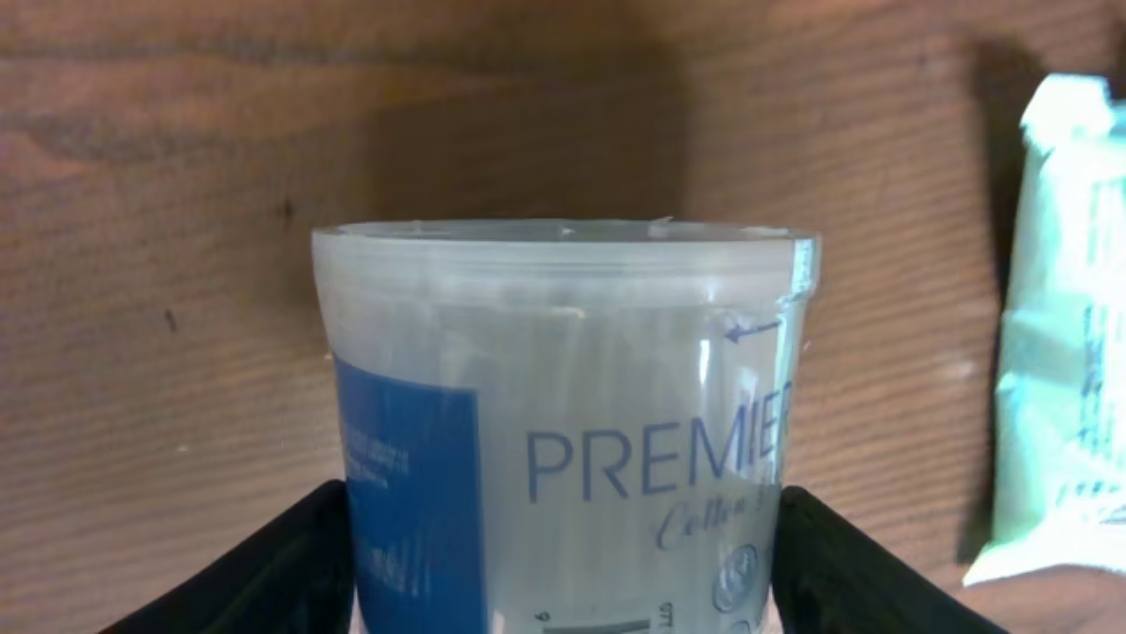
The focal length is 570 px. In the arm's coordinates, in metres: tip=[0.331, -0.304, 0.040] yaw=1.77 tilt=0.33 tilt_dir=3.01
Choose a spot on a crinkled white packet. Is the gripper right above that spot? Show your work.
Crinkled white packet: pixel (1061, 377)
Spot straight below the gripper: (561, 519)
Offset right in the picture ≈ 0.138 m
Offset up in the picture ≈ 0.011 m
Picture right, in the arm's axes = (cos(yaw), sin(yaw)) = (cos(1.77), sin(1.77)) = (-0.198, 0.980)
Picture up, in the arm's axes = (-sin(yaw), cos(yaw)) = (-0.980, -0.198)
Move = offset right × picture right + offset up × picture up = 0.138 × (-0.198, 0.980) + 0.011 × (-0.980, -0.198) = (-0.038, 0.133) m
Target = tip + move = (0.331, -0.304) + (-0.038, 0.133) = (0.293, -0.171) m
Distance to move = √((-0.038)² + 0.133²) = 0.138 m
Lined up (within 0.02 m)? 0.138 ≥ 0.02, so no
